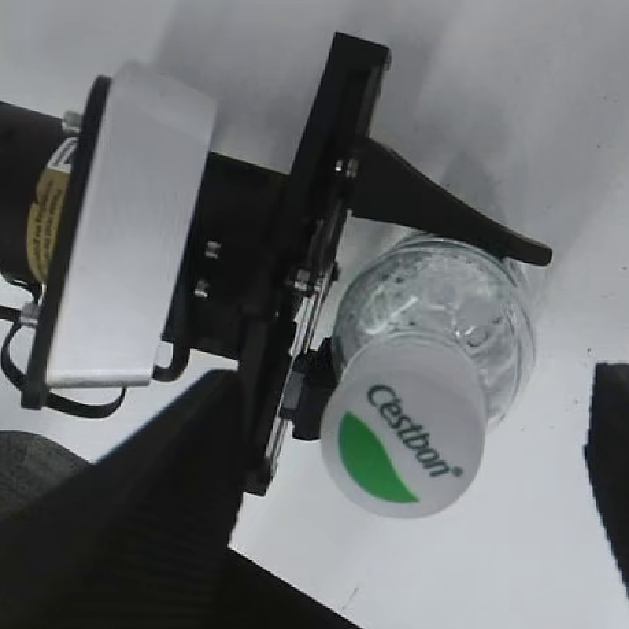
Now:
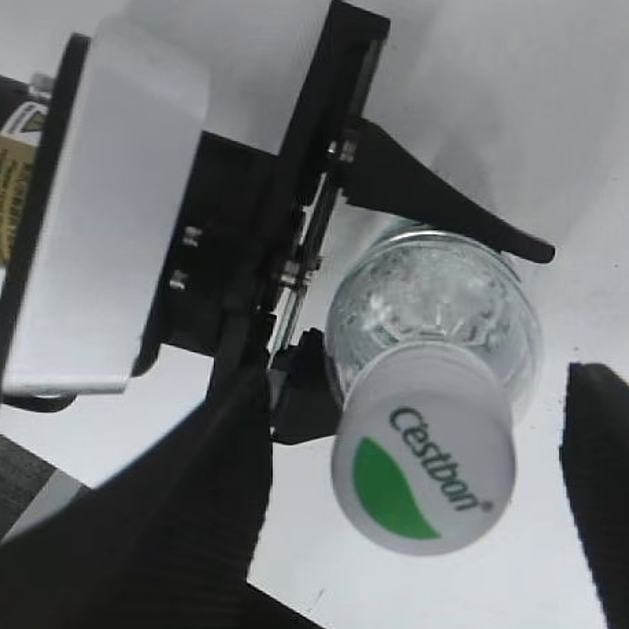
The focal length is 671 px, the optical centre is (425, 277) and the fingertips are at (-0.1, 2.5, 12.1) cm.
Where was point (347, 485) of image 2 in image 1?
[334, 456]
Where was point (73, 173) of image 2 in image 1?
[99, 195]
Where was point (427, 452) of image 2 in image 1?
[401, 424]
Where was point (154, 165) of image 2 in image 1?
[167, 183]
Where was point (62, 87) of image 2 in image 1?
[88, 121]
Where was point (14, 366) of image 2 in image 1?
[54, 362]
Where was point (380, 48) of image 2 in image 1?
[381, 74]
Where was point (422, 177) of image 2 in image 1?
[424, 189]
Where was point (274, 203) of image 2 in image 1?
[286, 217]
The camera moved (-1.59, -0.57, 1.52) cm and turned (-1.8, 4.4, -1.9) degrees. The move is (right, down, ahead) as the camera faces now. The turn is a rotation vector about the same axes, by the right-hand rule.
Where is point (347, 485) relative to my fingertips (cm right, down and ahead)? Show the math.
In image 1: (334, 456)
Lens distortion: small
Corrected for the turn = (334, 456) rotated by (1.8, -4.4, 1.9) degrees = (276, 432)
Parallax in x = 276 - 347 = -71 px
Pixels from centre = 276 - 425 = -149 px
Depth = (focal length × move right - pixels from centre × move ahead) / parallax = (671 × (-1.59) - (-149) × 1.52) / (-71) = (-1066.89 - (-226.48)) / (-71) = -840.41 / (-71) = 11.8 cm
Right of the camera = (x - centre x) × depth / focal length = (347 - 425) × 11.8 / 671 = -1.4 cm
Down from the camera = (y - centre y) × depth / focal length = (485 - 277) × 11.8 / 671 = 3.7 cm
Offset = (right, down, depth) - fingertips = (-1.4, 3.7, 11.8) - (-0.1, 2.5, 12.1) = (-1.3, 1.2, -0.3) cm
If I closed now, would that point be between the fingertips? yes
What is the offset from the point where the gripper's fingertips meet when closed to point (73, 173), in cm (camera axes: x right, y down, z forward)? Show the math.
In image 1: (99, 195)
Lens distortion: small
Corrected for the turn = (99, 195) rotated by (1.8, -4.4, 1.9) degrees = (34, 157)
Parallax in x = 34 - 73 = -39 px
Pixels from centre = 34 - 425 = -391 px
Depth = (focal length × move right - pixels from centre × move ahead) / parallax = (671 × (-1.59) - (-391) × 1.52) / (-39) = (-1066.89 - (-594.32)) / (-39) = -472.57 / (-39) = 12.1 cm
Right of the camera = (x - centre x) × depth / focal length = (73 - 425) × 12.1 / 671 = -6.3 cm
Down from the camera = (y - centre y) × depth / focal length = (173 - 277) × 12.1 / 671 = -1.9 cm
Offset = (right, down, depth) - fingertips = (-6.3, -1.9, 12.1) - (-0.1, 2.5, 12.1) = (-6.2, -4.4, 0.0) cm
If I closed now, would that point be between the fingertips? no
